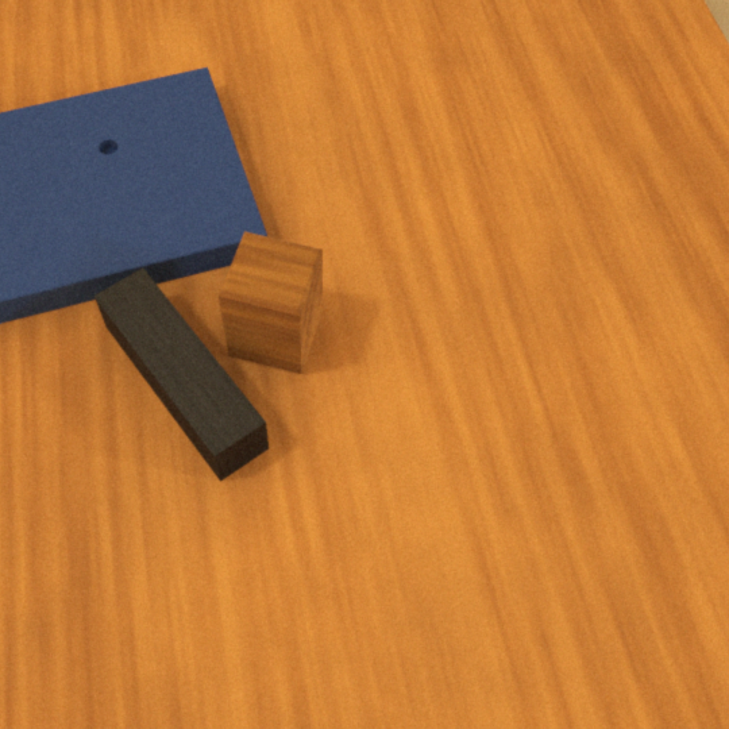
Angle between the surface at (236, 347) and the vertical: 0°
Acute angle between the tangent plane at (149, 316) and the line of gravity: 90°
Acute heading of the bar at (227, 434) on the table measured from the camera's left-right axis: 52°
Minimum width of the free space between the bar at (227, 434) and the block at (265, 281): 1 centimetre
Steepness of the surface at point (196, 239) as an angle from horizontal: 0°
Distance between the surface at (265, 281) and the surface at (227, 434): 6 centimetres
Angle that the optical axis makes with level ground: 61°
